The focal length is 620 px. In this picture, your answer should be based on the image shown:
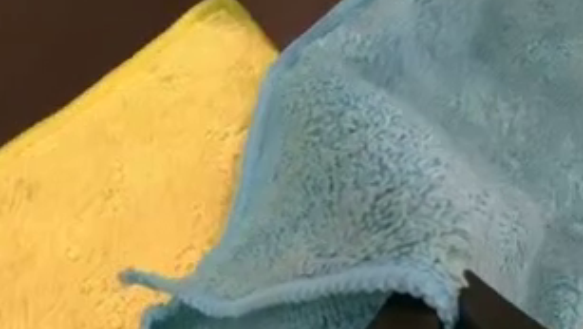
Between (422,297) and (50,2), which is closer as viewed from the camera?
(422,297)

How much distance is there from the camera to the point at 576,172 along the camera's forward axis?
8.30 inches

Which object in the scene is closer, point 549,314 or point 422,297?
point 422,297

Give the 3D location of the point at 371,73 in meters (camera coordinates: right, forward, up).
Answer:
(0.027, 0.203, 0.030)

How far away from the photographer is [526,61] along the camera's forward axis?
223mm

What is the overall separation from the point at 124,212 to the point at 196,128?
3.5cm

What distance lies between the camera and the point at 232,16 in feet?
0.732

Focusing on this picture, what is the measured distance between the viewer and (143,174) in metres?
0.199

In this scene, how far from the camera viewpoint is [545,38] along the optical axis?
0.746 feet

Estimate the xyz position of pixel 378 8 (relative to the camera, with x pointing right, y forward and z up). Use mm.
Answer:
(31, 217, 55)

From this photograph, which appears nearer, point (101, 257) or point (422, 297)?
point (422, 297)

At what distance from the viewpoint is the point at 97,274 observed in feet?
0.613

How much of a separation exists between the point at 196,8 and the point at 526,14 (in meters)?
0.123

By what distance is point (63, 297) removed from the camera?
18.4 centimetres

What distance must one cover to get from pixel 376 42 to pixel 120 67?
8.5cm

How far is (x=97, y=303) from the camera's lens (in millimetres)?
184

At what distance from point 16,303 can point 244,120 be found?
86 millimetres

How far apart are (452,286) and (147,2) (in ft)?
0.541

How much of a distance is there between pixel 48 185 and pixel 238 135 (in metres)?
0.058

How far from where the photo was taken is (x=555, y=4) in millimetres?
233

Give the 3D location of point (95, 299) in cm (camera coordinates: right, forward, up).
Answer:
(-5.5, 18.4, -3.9)
